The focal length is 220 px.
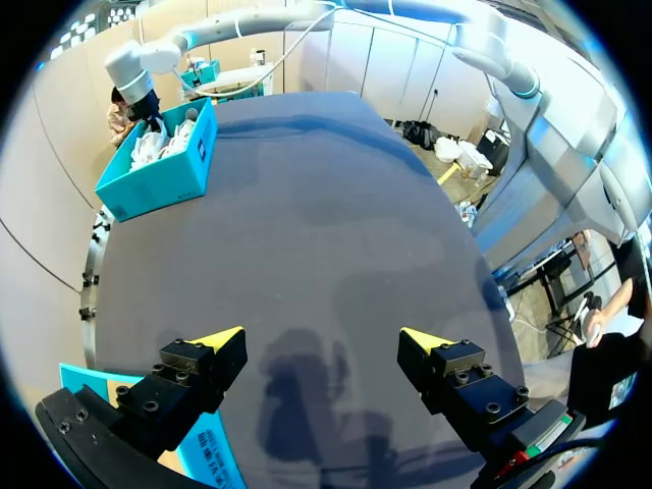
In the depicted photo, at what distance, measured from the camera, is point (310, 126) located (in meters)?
0.65

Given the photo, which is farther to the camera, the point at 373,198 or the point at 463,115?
the point at 463,115

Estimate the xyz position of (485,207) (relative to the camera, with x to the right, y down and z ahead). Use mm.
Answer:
(693, -182, 721)

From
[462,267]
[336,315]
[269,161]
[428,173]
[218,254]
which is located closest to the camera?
[336,315]

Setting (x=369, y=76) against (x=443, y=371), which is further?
(x=369, y=76)

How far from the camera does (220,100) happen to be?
1356 millimetres

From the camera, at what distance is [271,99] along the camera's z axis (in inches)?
30.86

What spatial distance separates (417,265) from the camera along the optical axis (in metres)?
0.41

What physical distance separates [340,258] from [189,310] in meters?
0.30

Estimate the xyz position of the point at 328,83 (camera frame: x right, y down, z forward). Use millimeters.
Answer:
(49, -1692, 1708)

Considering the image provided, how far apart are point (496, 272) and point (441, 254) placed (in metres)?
0.56

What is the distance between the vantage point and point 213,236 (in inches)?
16.01

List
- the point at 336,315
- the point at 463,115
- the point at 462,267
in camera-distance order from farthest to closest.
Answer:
the point at 463,115, the point at 462,267, the point at 336,315

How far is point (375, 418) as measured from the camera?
264mm

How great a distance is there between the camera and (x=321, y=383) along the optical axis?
292mm

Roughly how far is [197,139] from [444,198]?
67.4cm

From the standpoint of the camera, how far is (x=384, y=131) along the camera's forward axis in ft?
2.24

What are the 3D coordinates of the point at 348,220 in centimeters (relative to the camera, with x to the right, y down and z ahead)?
(5.4, -6.2, 45.5)

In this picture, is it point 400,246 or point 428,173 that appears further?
point 428,173

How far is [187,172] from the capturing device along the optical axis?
38.8cm

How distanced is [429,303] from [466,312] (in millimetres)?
97

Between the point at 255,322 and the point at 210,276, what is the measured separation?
12.5 cm

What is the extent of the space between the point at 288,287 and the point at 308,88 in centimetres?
225.6
